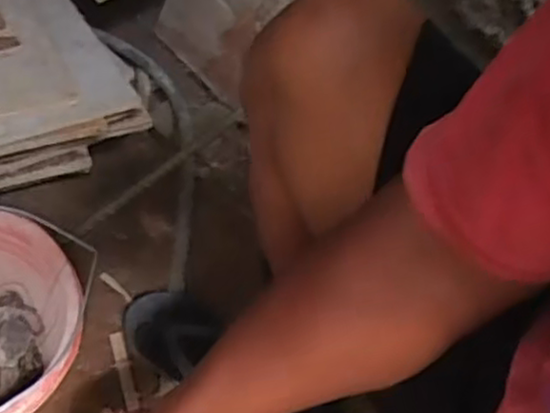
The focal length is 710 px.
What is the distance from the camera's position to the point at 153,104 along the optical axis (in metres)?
1.134

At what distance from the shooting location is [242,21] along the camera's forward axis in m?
1.103

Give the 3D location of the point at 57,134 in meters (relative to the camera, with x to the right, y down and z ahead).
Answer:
(-0.263, -0.088, 0.830)

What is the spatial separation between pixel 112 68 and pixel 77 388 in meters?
0.435

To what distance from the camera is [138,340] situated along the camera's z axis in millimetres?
815

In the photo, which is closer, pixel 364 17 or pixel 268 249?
pixel 364 17

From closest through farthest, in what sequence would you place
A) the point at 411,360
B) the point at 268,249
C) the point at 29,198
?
1. the point at 411,360
2. the point at 268,249
3. the point at 29,198

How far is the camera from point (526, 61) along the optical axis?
333 mm

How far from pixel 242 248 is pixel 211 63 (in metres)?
0.340

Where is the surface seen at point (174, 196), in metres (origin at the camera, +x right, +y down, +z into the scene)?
(-0.139, -0.015, 0.974)

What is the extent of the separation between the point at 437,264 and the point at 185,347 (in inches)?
18.45

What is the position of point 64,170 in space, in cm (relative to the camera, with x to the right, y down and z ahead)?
(-27.9, -4.8, 91.1)

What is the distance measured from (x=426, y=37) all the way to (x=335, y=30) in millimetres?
62

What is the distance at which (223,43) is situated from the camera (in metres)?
1.140

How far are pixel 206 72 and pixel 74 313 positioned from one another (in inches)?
24.35

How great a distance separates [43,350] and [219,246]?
1.117ft

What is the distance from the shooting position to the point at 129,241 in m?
0.959

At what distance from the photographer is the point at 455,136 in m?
0.369

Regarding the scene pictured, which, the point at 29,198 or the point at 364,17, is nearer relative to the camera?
the point at 364,17

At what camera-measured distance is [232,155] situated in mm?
1064

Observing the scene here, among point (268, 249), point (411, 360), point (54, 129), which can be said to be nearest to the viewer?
point (411, 360)

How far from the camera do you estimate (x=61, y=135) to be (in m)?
0.838

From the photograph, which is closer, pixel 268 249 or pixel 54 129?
pixel 268 249
